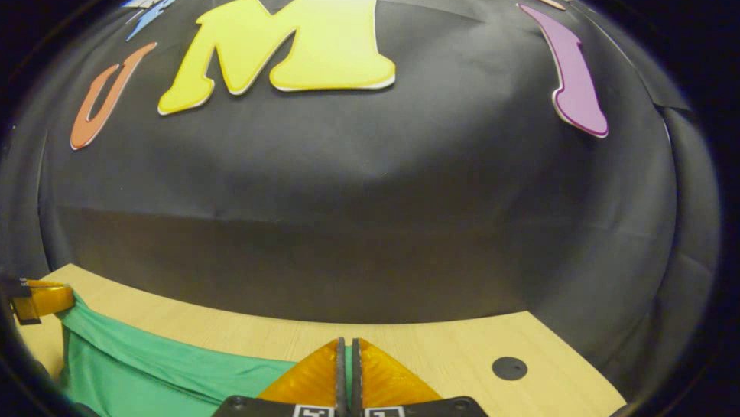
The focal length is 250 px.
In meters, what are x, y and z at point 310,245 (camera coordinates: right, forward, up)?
(-0.068, 0.273, -0.048)

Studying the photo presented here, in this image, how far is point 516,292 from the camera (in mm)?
336

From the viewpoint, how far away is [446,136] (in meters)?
0.252

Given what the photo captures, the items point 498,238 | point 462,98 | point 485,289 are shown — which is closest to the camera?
point 462,98

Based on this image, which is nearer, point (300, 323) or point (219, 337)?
point (219, 337)

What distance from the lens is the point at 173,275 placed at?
10.74 inches

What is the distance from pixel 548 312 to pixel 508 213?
0.906 feet

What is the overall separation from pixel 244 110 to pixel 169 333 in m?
0.366

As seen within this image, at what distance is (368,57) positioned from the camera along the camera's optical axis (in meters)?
0.246

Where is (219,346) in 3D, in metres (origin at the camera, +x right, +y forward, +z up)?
(-0.201, 0.230, -0.203)

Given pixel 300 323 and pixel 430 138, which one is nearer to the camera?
pixel 430 138

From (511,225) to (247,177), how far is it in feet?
1.088

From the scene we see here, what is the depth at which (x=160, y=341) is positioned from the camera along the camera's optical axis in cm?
18.5

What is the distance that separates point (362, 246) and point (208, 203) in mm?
197

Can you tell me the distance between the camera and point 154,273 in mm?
269

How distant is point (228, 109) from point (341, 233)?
226 millimetres

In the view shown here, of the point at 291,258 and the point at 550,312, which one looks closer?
the point at 291,258

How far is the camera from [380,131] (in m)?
0.253

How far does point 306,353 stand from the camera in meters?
0.256

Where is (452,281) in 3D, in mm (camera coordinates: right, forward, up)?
(117, 312, -111)

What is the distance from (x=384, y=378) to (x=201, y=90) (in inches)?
15.48

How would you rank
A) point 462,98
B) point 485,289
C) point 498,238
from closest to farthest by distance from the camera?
point 462,98 < point 498,238 < point 485,289

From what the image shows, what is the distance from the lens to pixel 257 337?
0.268 metres
